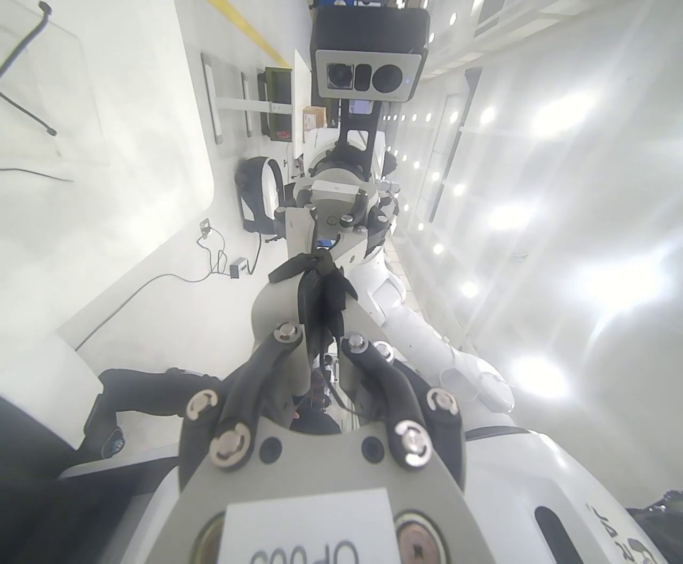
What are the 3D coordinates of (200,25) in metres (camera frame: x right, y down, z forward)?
(-0.789, -1.574, 1.472)

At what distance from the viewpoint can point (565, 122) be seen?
3517mm

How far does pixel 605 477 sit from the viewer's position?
3091 millimetres

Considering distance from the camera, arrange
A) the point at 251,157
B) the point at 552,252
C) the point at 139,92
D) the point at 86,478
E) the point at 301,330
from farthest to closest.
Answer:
the point at 552,252 → the point at 251,157 → the point at 86,478 → the point at 139,92 → the point at 301,330

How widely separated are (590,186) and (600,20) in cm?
221.0

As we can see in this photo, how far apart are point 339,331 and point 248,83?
2.88 meters

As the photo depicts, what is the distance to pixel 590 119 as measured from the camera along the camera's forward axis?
3.27 m

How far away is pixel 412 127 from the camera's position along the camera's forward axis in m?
6.21

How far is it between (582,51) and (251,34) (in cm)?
455.0

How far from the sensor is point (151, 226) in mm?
328

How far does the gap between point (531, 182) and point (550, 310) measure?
206.2 cm

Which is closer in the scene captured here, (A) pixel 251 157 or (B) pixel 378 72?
(B) pixel 378 72

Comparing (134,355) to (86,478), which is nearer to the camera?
(86,478)

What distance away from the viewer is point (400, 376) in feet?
0.26

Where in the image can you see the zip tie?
(330,382)

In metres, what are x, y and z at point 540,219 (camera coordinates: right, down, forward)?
(3.376, -0.958, 3.784)

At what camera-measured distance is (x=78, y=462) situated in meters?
0.55

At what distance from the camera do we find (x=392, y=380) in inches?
2.99
